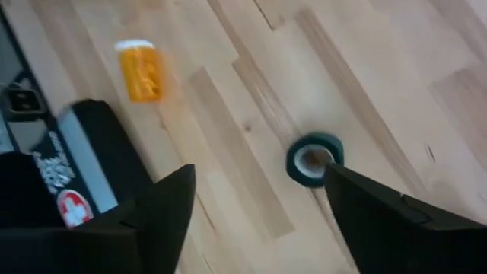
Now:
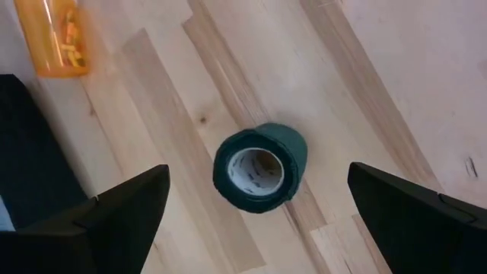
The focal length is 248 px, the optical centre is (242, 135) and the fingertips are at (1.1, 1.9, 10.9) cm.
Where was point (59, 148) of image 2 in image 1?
[137, 153]
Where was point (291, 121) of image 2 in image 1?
[311, 127]
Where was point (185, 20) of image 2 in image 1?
[233, 60]
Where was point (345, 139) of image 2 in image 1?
[348, 138]
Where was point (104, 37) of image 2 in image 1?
[173, 72]
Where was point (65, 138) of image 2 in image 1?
[141, 146]
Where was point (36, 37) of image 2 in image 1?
[129, 74]
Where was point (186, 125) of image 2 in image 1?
[236, 133]
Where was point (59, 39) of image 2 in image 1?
[142, 74]
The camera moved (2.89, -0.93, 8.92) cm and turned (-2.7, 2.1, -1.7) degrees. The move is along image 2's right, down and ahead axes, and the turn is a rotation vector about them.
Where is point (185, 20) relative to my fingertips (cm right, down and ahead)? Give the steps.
Match in image 1: (233, 60)
Lens distortion: small
Corrected for the turn = (233, 60) rotated by (2.7, -2.1, 1.7) degrees = (226, 47)
Shift in x = 226 - 185 = 41 px
Pixels from centre = 226 - 242 = -16 px
Depth = (focal length × move right - pixels from centre × move ahead) / shift = (248 × 2.89 - (-16) × 8.92) / 41 = (716.72 - (-142.72)) / 41 = 859.44 / 41 = 21.0 cm
Right of the camera ≈ -4.9 cm
Down from the camera ≈ -9.9 cm
From the fingertips = (right, down, depth) - fingertips = (-4.9, -9.9, 21.0) - (1.1, 1.9, 10.9) = (-6.0, -11.8, 10.1) cm
Between the fingers? no
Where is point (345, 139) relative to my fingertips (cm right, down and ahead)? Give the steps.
Match in image 1: (348, 138)
Lens distortion: small
Corrected for the turn = (348, 138) rotated by (2.7, -2.1, 1.7) degrees = (337, 129)
Shift in y = 129 - 139 = -10 px
Pixels from centre = 129 - 135 = -6 px
Depth = (focal length × move down - pixels from centre × move ahead) / shift = (248 × (-0.93) - (-6) × 8.92) / (-10) = (-230.64 - (-53.52)) / (-10) = -177.12 / (-10) = 17.7 cm
Right of the camera = (x - centre x) × depth / focal length = (345 - 242) × 17.7 / 248 = 7.4 cm
Down from the camera = (y - centre y) × depth / focal length = (139 - 135) × 17.7 / 248 = 0.3 cm
From the fingertips = (right, down, depth) - fingertips = (7.4, 0.3, 17.7) - (1.1, 1.9, 10.9) = (6.3, -1.6, 6.8) cm
Between the fingers? no
